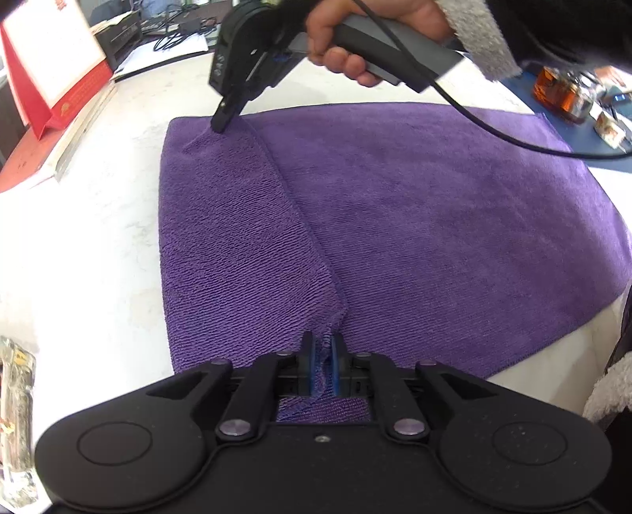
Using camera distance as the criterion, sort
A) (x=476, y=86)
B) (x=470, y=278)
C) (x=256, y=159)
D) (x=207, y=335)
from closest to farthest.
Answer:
1. (x=207, y=335)
2. (x=470, y=278)
3. (x=256, y=159)
4. (x=476, y=86)

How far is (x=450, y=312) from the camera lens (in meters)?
0.176

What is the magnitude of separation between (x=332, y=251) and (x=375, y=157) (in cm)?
10.8

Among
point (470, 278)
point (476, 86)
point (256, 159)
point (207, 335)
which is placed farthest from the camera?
point (476, 86)

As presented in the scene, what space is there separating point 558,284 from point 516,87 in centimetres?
43.4

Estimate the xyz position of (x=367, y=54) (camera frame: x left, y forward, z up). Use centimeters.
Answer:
(-3.4, 17.3, 16.1)

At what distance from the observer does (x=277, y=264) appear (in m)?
0.184

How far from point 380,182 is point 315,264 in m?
0.095

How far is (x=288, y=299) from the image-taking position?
0.172 metres

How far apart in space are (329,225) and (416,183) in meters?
0.087

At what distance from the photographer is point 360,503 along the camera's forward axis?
0.038 meters

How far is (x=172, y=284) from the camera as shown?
6.96 inches

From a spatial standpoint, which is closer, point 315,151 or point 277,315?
point 277,315

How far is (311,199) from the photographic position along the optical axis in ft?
0.716

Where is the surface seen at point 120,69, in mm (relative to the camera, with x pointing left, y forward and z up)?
(467, 436, 466)

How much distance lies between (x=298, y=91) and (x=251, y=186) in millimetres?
181

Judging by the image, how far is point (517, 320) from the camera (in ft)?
0.566

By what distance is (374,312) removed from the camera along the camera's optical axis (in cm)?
17.6

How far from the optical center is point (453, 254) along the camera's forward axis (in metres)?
0.197

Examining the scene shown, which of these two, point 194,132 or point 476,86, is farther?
point 476,86

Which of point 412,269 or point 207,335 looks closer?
point 207,335

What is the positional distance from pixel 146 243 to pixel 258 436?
197 mm

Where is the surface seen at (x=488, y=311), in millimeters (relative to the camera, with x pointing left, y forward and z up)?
(-115, 176, -28)
